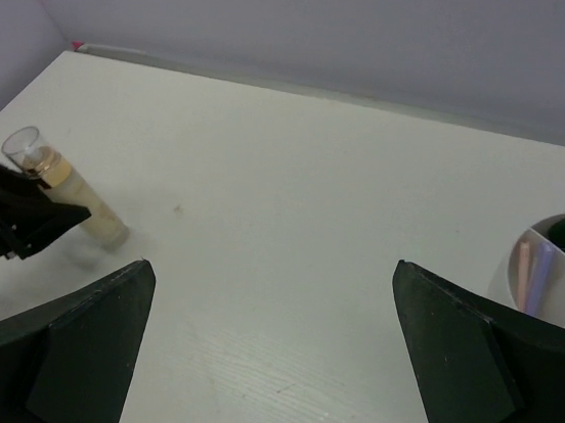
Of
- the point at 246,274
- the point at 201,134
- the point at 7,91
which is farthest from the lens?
the point at 7,91

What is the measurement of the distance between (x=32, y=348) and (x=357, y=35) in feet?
1.86

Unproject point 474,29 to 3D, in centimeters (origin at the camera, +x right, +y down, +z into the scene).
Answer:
(22.6, -21.5, 47.7)

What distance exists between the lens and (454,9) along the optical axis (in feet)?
1.54

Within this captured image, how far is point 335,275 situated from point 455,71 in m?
0.32

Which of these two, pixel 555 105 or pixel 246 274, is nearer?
pixel 246 274

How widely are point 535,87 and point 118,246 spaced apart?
56.6cm

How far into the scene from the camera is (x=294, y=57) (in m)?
0.63

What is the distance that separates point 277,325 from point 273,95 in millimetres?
372

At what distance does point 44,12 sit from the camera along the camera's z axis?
81.2 cm

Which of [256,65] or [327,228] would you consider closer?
[327,228]

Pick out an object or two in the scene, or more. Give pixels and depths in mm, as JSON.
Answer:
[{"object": "divided bowl", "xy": [507, 276], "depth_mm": 340}, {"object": "worktop", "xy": [284, 235], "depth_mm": 495}]

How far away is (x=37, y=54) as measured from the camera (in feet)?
2.70

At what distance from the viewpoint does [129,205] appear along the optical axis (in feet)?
1.84

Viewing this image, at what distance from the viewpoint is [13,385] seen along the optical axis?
0.07 meters

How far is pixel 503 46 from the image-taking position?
1.569 ft

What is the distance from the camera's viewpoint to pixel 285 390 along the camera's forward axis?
395 millimetres

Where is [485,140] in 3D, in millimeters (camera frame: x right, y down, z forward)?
(264, -92, 528)
